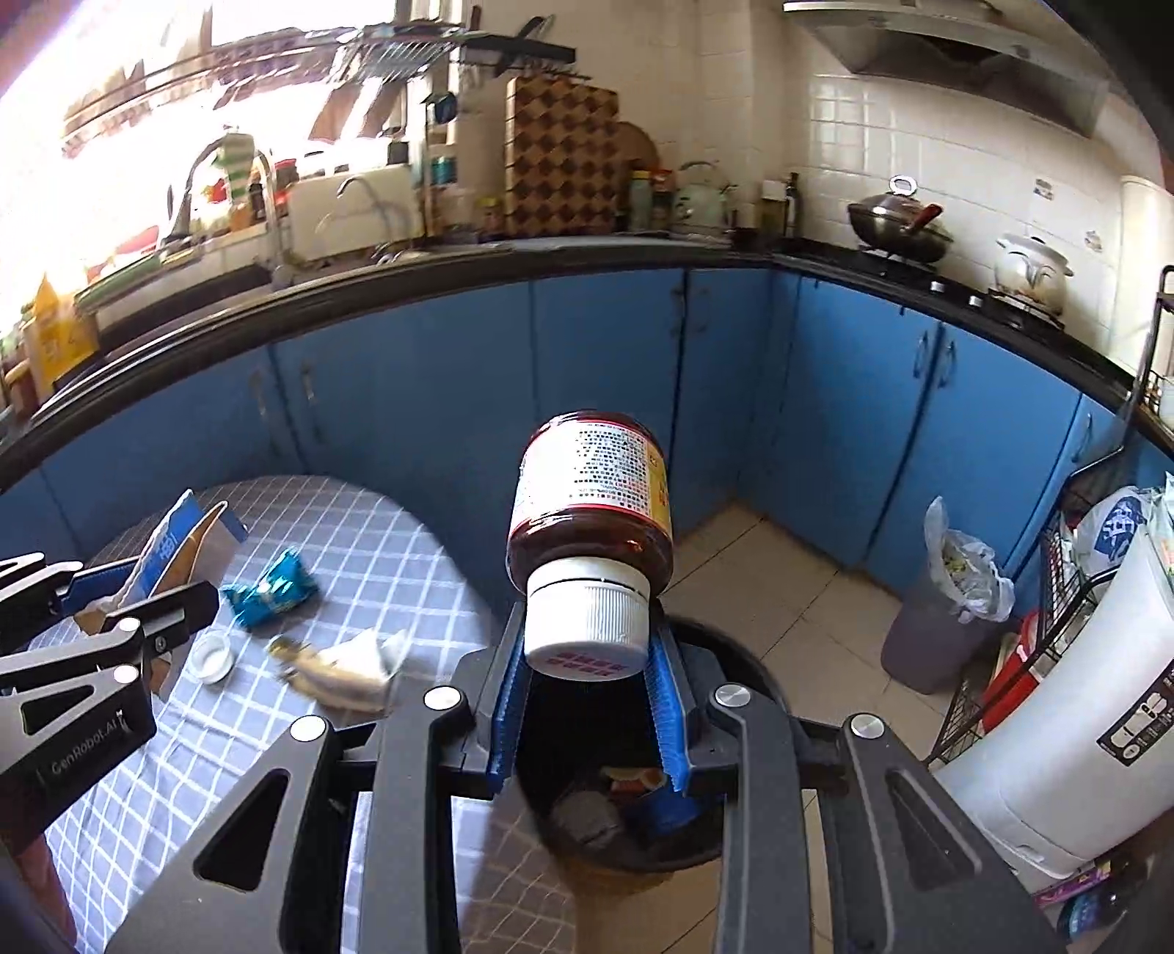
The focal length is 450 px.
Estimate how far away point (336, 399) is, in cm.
50.0
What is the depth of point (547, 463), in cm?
11.6
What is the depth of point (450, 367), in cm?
59.1
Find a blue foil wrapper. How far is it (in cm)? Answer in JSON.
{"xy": [287, 584], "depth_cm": 27.4}
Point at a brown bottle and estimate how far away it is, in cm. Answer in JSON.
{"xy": [588, 551], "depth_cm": 10.4}
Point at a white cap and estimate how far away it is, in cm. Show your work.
Pixel: (585, 604)
Opposite edges: (526, 616), (649, 621)
Span in pixels = sqrt((649 - 526)^2 + (621 - 616)^2) = 123 px
Actual span: about 2.8 cm
Depth = focal length * actual span / span in pixels = 450 * 2.8 / 123 = 10.2 cm
